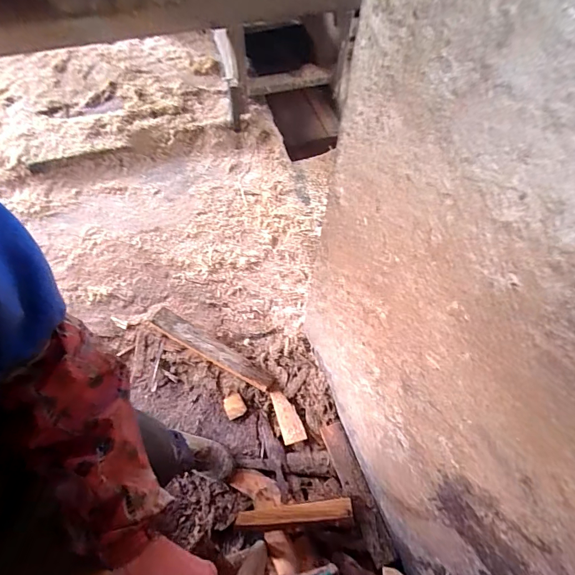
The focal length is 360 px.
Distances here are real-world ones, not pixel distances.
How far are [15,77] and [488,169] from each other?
2453 mm

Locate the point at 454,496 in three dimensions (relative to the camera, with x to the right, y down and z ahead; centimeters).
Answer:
(27.4, 34.2, 59.3)

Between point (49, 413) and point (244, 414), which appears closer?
point (49, 413)

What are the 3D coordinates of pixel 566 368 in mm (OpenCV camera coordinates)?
(249, 73, 323)

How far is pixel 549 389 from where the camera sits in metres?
0.348

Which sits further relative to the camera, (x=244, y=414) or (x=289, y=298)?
(x=289, y=298)

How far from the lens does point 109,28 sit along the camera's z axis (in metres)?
1.246

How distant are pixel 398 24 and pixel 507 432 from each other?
1.548ft

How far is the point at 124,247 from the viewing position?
5.314 ft

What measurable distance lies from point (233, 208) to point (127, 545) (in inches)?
63.01

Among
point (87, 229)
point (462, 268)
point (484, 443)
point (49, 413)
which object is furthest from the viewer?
point (87, 229)

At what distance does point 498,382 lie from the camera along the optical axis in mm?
410

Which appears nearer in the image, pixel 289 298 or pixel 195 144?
pixel 289 298

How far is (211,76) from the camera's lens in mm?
2282

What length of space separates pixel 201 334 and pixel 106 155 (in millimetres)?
1114

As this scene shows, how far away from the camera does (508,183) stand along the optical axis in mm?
322

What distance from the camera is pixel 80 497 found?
31.5cm

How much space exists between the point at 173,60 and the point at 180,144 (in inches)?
29.43

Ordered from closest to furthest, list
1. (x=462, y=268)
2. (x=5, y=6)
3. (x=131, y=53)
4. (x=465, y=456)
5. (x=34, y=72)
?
1. (x=462, y=268)
2. (x=465, y=456)
3. (x=5, y=6)
4. (x=34, y=72)
5. (x=131, y=53)

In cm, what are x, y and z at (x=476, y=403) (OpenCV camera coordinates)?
(24.3, 14.9, 46.5)

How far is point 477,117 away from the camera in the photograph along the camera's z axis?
33.0cm

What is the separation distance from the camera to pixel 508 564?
493mm

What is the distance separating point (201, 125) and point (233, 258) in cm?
90.4
